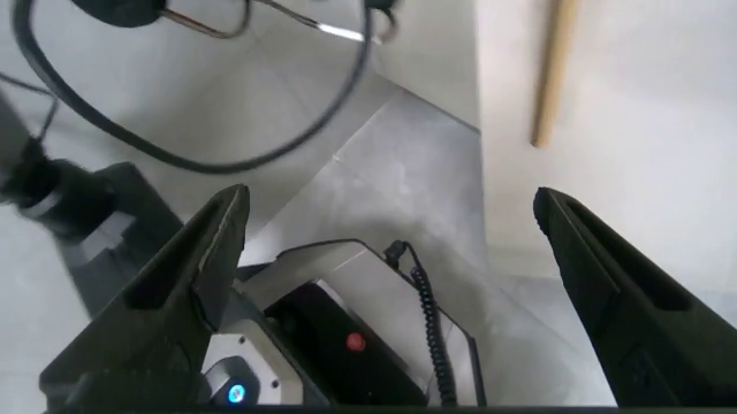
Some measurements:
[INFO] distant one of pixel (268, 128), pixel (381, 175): Pixel (381, 175)
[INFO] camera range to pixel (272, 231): 102.3 cm
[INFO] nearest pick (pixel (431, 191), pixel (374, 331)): Pixel (374, 331)
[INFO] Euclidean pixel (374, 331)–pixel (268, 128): 47.0 cm
